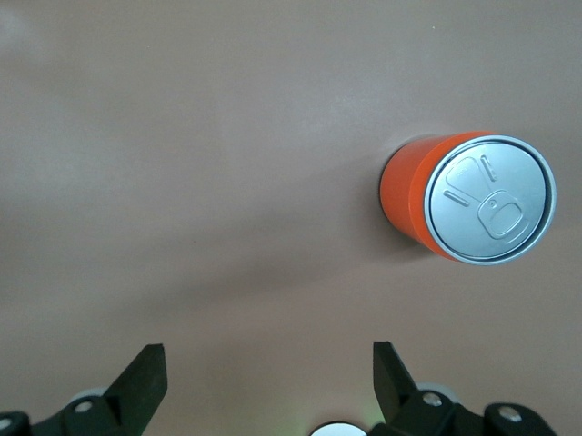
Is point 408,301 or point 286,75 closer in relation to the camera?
point 286,75

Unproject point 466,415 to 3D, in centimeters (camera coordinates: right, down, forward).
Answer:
(5.2, 6.0, 10.6)

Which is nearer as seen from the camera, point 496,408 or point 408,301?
point 496,408

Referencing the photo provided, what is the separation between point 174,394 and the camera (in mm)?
720

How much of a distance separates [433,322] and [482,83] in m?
0.445

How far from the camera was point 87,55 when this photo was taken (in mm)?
603

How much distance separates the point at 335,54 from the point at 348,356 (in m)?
0.564

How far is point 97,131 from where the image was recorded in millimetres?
626

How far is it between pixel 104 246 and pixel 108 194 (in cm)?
10.1

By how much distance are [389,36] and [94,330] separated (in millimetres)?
778

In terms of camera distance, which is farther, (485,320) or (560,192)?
(485,320)

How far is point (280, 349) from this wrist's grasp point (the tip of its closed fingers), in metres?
0.570

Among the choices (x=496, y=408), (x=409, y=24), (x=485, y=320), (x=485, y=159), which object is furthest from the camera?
(x=485, y=320)

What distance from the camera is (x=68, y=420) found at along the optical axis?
10.1cm

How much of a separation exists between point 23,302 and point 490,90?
96.1cm

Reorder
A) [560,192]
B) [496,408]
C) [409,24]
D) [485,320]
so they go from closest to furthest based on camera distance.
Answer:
[496,408] → [409,24] → [560,192] → [485,320]

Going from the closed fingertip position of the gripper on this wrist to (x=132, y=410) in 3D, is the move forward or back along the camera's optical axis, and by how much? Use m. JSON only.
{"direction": "back", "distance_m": 0.045}

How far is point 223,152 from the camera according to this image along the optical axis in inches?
24.77

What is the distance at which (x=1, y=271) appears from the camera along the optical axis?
677 mm

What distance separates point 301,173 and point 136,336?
0.460 meters

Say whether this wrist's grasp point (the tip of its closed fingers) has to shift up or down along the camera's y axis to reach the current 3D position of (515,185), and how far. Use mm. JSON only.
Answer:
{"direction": "up", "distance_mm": 102}

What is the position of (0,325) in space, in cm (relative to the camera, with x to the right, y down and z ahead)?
(-58.6, 21.3, 69.8)

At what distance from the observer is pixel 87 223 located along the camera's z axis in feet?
2.158

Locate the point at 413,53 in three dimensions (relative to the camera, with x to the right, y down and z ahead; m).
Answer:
(0.203, -0.282, 0.592)

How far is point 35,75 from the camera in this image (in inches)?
24.04

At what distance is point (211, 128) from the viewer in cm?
62.2

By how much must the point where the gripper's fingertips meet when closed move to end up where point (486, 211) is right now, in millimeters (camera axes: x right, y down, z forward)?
(257, -70, 283)
